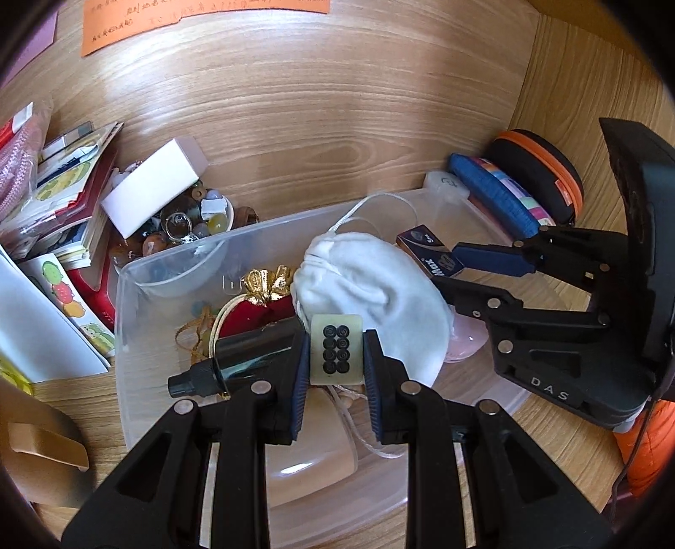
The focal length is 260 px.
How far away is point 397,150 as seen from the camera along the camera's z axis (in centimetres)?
28.0

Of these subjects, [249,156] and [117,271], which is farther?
[249,156]

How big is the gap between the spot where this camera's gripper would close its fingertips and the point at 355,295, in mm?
25

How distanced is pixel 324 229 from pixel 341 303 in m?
0.061

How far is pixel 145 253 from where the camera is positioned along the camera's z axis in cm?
14.2

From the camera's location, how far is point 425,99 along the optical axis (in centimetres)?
23.6

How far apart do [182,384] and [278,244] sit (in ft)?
0.358

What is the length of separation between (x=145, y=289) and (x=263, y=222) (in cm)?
9.3

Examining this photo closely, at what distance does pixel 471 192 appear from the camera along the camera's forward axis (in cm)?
29.8

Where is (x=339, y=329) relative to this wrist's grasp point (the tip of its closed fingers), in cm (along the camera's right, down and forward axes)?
(0.1, -0.9, -1.1)

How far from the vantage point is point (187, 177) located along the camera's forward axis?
137mm

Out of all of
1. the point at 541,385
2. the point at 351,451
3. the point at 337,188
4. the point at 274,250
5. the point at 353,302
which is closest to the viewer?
the point at 541,385

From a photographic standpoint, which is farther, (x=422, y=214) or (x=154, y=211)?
(x=422, y=214)

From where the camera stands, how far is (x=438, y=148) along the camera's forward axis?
11.81 inches

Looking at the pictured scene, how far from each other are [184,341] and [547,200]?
411mm

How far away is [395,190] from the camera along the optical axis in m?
0.325

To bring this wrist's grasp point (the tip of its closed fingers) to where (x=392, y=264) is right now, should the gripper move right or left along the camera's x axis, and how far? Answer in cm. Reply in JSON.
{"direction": "right", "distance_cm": 2.8}

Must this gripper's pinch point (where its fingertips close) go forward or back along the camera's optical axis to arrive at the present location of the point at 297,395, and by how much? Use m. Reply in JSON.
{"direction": "back", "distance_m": 0.051}

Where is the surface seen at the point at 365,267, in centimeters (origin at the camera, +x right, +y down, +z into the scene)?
(1.4, -0.3, 13.1)

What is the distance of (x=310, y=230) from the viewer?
16.9 cm

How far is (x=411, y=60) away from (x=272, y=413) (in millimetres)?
307

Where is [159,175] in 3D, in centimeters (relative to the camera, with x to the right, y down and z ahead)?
(-11.3, -6.2, 12.7)

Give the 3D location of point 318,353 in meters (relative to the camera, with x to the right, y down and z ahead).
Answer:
(-0.009, 0.037, 0.115)

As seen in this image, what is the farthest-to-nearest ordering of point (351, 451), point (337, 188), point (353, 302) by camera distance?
point (337, 188)
point (353, 302)
point (351, 451)

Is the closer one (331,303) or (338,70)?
(331,303)

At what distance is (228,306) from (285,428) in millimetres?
111

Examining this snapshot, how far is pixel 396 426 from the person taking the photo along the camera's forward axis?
66mm
